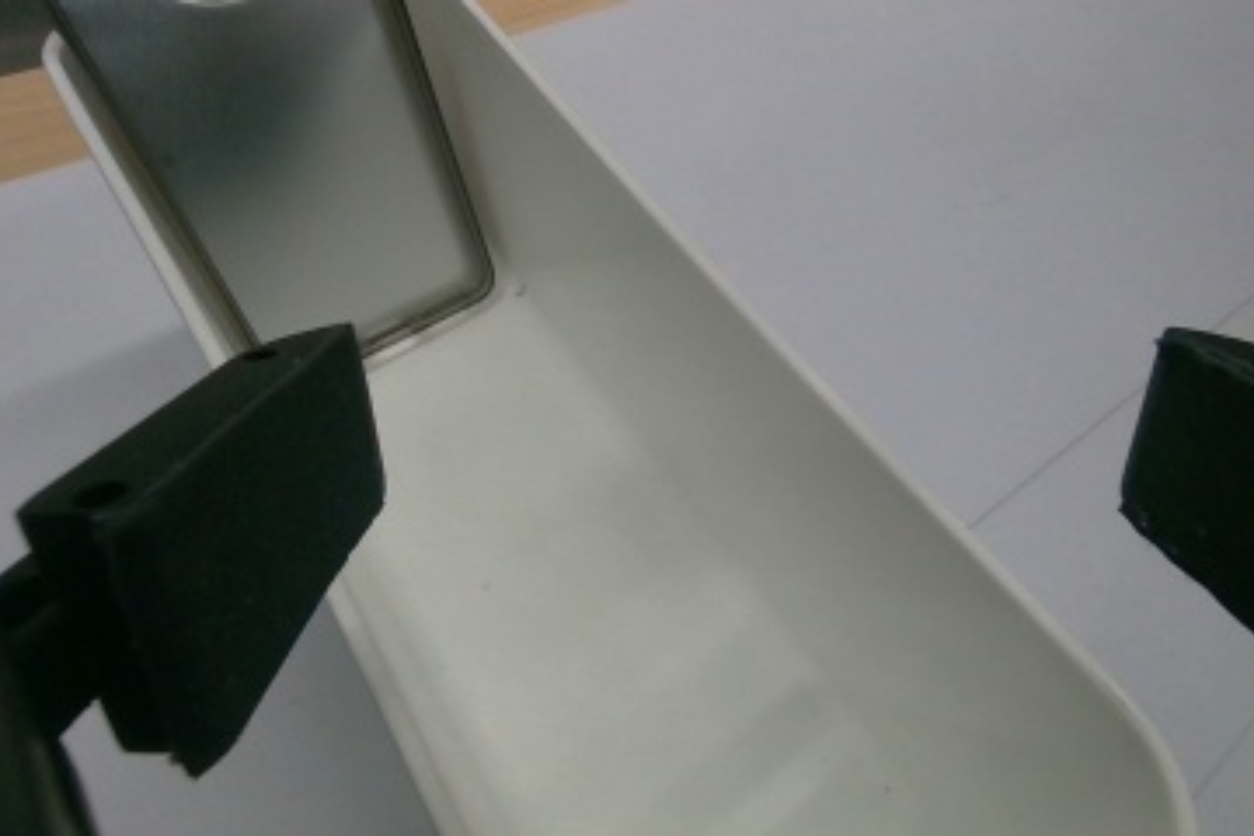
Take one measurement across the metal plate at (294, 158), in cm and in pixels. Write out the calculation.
True span ≈ 7.8 cm
Edges: (162, 190), (433, 102)
Span in the image = sqrt((433 - 162)^2 + (190 - 102)^2) = 285 px
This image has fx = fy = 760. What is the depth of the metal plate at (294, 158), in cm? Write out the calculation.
Distance from the camera = focal length * true span / span in the image = 760 * 7.8 / 285 = 20.8 cm
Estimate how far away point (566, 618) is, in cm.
21.0
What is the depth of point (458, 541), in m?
0.218
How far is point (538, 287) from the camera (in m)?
0.251
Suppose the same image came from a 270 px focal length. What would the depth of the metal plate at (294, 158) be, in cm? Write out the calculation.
Distance from the camera = focal length * true span / span in the image = 270 * 7.8 / 285 = 7.4 cm
